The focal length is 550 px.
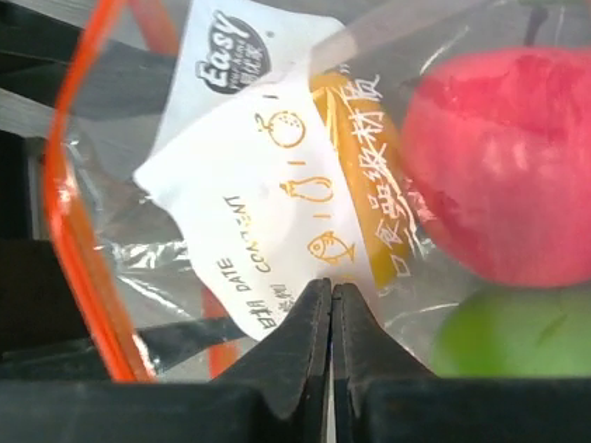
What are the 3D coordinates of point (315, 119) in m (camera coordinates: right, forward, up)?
(0.005, 0.145, 0.027)

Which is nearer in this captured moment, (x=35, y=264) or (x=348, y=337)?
(x=348, y=337)

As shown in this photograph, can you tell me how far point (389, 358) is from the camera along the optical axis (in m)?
0.090

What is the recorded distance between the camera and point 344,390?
0.078 meters

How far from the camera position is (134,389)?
3.6cm

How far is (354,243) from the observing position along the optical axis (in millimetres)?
145

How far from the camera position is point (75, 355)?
0.549 ft

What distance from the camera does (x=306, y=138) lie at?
0.473 feet

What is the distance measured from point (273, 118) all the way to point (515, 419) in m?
0.121

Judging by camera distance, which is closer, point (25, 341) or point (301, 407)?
point (301, 407)

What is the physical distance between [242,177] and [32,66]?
0.254 feet

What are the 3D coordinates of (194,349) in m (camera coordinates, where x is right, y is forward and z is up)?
(-0.030, 0.169, -0.039)

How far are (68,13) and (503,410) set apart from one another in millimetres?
323

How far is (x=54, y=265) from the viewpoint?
19.0 cm

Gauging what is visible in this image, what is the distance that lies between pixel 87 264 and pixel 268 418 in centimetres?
13.5

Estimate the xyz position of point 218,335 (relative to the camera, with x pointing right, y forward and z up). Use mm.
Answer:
(-23, 167, -34)

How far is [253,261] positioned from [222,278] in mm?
12

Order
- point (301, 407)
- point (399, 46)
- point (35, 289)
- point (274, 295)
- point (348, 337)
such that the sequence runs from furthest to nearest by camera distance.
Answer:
point (399, 46), point (35, 289), point (274, 295), point (348, 337), point (301, 407)

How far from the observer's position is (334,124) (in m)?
0.145

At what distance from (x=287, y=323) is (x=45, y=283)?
0.356 feet

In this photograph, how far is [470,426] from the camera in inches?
1.26

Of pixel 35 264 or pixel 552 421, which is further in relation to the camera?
pixel 35 264

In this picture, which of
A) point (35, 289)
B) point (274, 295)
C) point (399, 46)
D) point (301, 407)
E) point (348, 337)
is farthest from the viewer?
point (399, 46)
